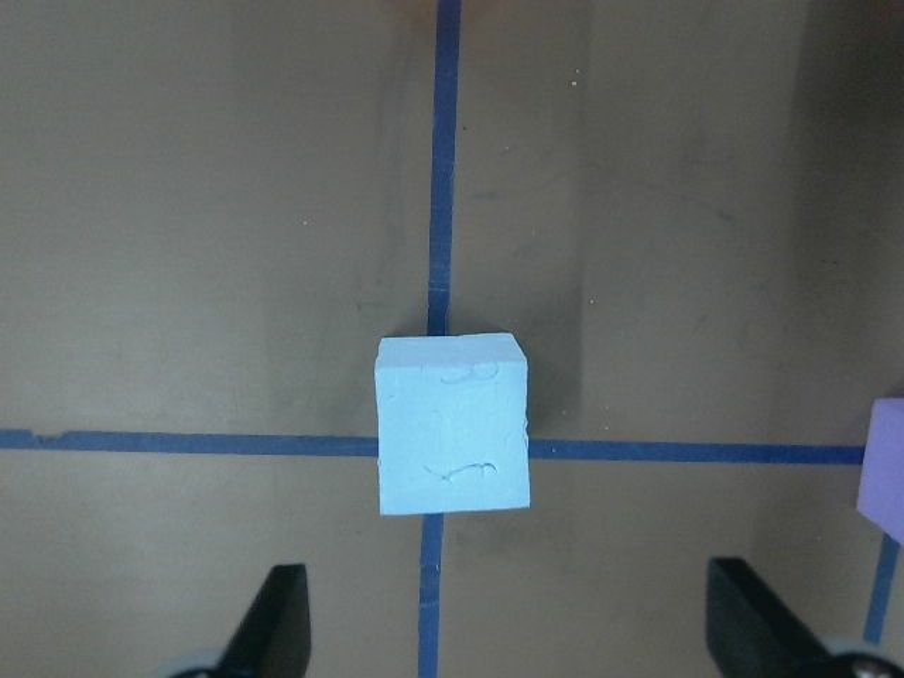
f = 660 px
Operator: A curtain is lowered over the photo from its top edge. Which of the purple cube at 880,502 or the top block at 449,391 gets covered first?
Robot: The top block.
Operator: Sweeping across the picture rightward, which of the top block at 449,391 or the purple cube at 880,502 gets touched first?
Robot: The top block.
